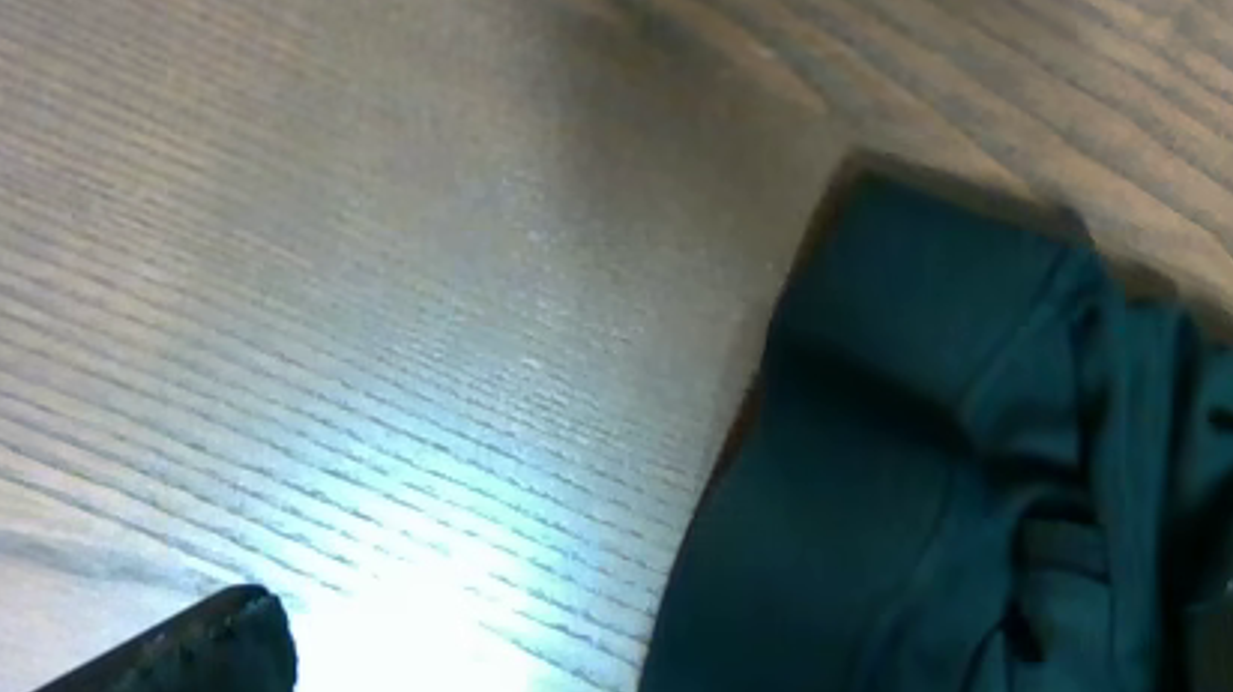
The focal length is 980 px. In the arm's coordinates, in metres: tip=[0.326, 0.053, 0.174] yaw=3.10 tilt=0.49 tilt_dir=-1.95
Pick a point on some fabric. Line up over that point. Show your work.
Fabric: at (1025, 465)
Spot straight below the gripper: (631, 411)
Offset right in the image: about 0.114 m
Offset up in the image: about -0.016 m
Image right, in the arm's axes = (cos(yaw), sin(yaw)) = (cos(3.10), sin(3.10)) = (-0.999, 0.042)
Image up, in the arm's axes = (-sin(yaw), cos(yaw)) = (-0.042, -0.999)
Move = offset right * image right + offset up * image up = 0.114 * (-0.999, 0.042) + (-0.016) * (-0.042, -0.999) = (-0.113, 0.021) m
Goal = tip + move = (0.326, 0.053) + (-0.113, 0.021) = (0.213, 0.074) m
Length of the move = sqrt((-0.113)^2 + 0.021^2) = 0.115 m
Already lined up (within 0.02 m)? 0.115 >= 0.02, so no
